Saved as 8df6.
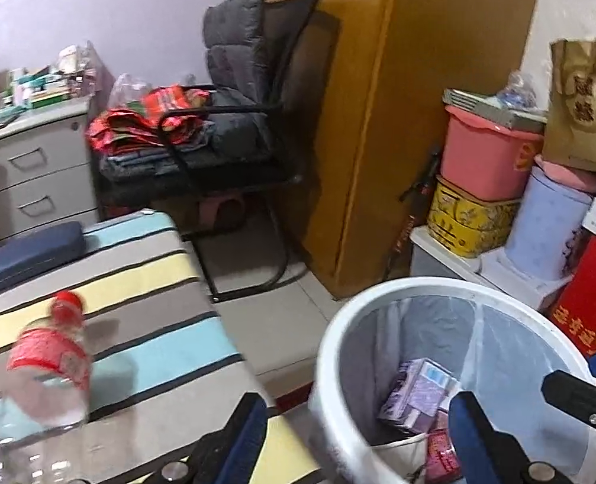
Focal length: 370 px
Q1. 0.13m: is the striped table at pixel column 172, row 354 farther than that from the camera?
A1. yes

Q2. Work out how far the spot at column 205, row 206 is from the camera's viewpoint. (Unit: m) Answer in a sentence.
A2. The distance from the camera to the spot at column 205, row 206 is 1.345m.

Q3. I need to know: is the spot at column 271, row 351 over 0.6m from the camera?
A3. yes

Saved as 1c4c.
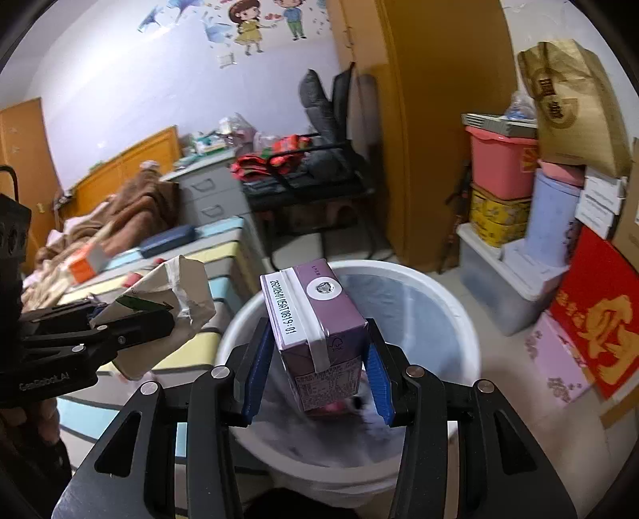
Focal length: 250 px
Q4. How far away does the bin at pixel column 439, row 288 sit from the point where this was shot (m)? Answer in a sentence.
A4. The distance between the lens and the bin at pixel column 439, row 288 is 0.229m.

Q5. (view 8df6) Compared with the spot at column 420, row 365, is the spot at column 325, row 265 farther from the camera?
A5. yes

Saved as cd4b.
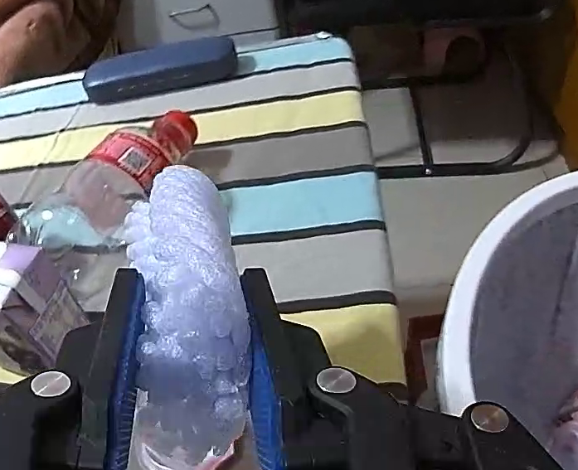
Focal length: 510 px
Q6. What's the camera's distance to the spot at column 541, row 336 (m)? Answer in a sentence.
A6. The image puts the spot at column 541, row 336 at a depth of 0.309m.

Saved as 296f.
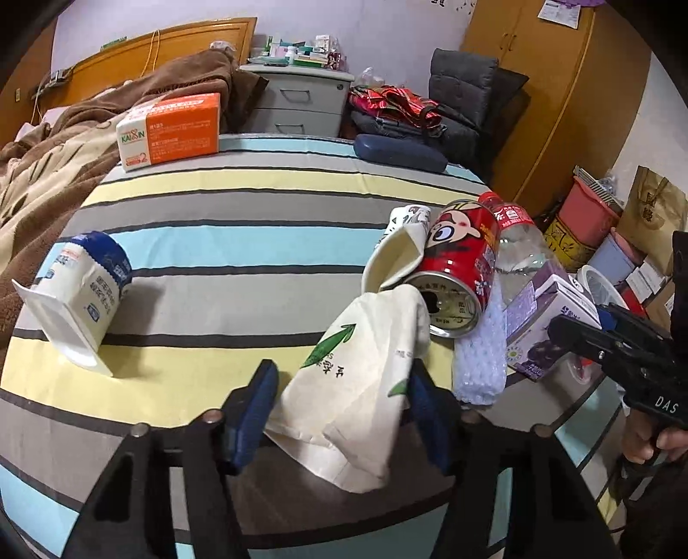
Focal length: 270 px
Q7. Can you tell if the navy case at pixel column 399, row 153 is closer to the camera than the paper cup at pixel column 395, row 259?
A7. no

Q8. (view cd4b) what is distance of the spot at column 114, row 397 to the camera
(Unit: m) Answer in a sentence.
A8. The camera sees the spot at column 114, row 397 at a depth of 0.077m.

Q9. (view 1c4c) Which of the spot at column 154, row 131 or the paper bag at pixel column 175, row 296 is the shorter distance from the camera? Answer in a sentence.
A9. When the spot at column 154, row 131 and the paper bag at pixel column 175, row 296 are compared by distance to the camera, the closer is the paper bag at pixel column 175, row 296.

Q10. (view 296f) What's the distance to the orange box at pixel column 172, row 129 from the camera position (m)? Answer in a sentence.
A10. The range from the camera to the orange box at pixel column 172, row 129 is 0.204m.

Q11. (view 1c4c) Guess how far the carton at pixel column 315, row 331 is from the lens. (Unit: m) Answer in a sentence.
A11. The distance from the camera to the carton at pixel column 315, row 331 is 0.090m.

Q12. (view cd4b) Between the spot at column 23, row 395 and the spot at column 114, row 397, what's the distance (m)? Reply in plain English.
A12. Straight-line distance, the spot at column 23, row 395 to the spot at column 114, row 397: 0.015m.

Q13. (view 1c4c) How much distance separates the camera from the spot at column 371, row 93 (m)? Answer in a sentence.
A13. The range from the camera to the spot at column 371, row 93 is 0.739m.

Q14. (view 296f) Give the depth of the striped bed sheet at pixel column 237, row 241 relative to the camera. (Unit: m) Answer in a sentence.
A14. The striped bed sheet at pixel column 237, row 241 appears at a camera distance of 0.176m.

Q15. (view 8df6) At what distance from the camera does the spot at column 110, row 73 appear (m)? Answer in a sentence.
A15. Along the camera's viewing axis, the spot at column 110, row 73 is 1.125m out.

